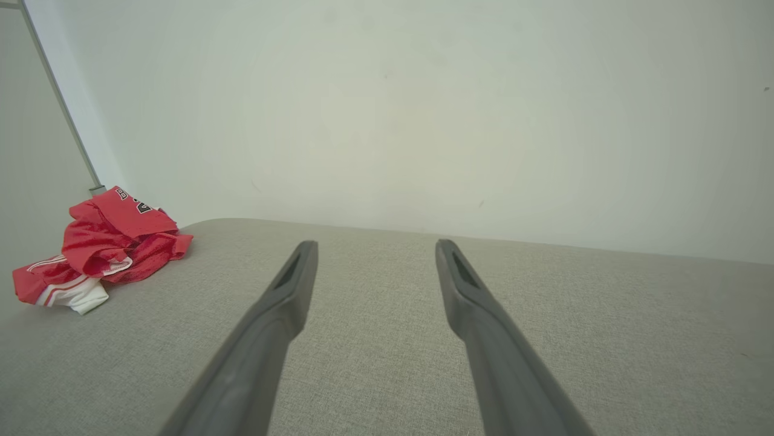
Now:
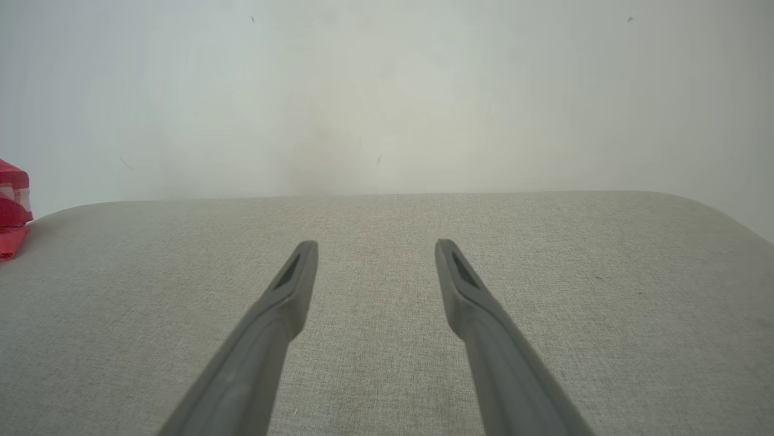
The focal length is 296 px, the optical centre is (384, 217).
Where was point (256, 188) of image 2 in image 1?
[362, 219]
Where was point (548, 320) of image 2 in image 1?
[697, 389]
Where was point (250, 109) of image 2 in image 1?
[370, 151]
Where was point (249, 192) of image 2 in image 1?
[355, 222]
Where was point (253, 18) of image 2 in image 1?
[387, 77]
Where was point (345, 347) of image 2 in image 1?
hidden
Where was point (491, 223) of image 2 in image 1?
[619, 284]
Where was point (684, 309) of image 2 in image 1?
out of view
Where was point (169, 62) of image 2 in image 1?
[310, 108]
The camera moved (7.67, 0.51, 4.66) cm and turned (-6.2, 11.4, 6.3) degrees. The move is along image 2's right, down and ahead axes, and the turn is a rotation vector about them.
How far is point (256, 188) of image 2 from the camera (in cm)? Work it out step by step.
In image 1: (362, 219)
Lens distortion: small
With the camera's turn undone = (362, 219) rotated by (6.2, -11.4, -6.3) degrees = (299, 192)
Parallax in x = 299 - 256 = 43 px
Pixels from centre = 299 - 384 = -85 px
Depth = (focal length * move right - pixels from centre * move ahead) / parallax = (296 * 7.67 - (-85) * 4.66) / 43 = (2270.32 - (-396.1)) / 43 = 2666.42 / 43 = 62.0 cm
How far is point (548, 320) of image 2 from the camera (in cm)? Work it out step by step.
In image 1: (697, 389)
Lens distortion: too large to triangulate
Estimated depth ~ 19.9 cm
